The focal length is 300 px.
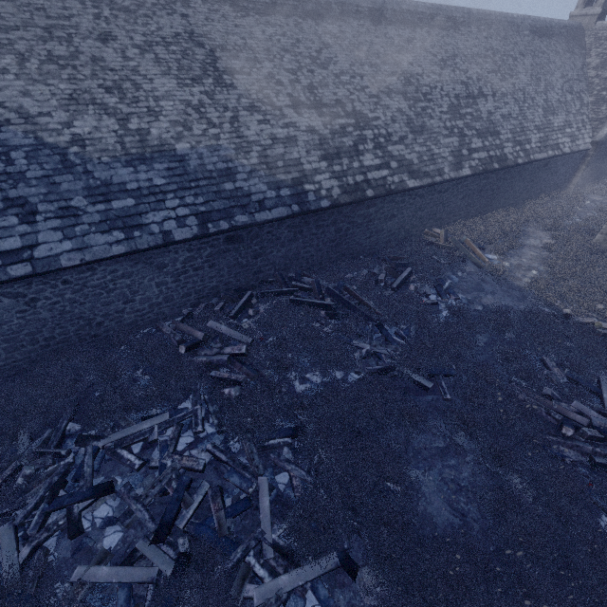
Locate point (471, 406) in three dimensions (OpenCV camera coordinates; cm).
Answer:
(409, 250, 738)

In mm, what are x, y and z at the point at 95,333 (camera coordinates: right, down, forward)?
(-6066, 871, 8844)

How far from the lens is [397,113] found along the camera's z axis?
12930 mm

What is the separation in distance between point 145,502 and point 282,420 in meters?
2.99

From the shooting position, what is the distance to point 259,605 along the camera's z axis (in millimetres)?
4715

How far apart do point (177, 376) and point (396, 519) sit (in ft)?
19.5

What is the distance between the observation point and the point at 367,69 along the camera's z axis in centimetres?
1290

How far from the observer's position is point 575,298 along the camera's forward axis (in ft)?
36.0

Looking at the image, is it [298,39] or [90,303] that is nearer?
[90,303]

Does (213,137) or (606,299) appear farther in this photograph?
(606,299)

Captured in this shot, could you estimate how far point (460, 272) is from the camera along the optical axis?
12258 mm

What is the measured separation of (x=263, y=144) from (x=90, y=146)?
4876mm

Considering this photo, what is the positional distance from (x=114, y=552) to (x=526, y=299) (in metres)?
13.8

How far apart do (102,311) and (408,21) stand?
1868 centimetres

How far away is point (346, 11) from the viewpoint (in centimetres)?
1323

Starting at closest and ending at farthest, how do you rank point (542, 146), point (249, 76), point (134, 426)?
point (134, 426), point (249, 76), point (542, 146)

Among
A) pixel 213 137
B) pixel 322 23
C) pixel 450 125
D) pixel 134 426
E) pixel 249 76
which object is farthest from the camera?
pixel 450 125

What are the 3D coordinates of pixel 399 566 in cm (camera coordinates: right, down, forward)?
(160, 436, 503)

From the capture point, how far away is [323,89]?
11648 millimetres

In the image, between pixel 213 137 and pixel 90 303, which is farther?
pixel 213 137

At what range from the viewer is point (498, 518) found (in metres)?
5.57

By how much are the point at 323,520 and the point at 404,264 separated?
9428mm

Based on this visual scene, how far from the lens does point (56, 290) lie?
25.3 feet
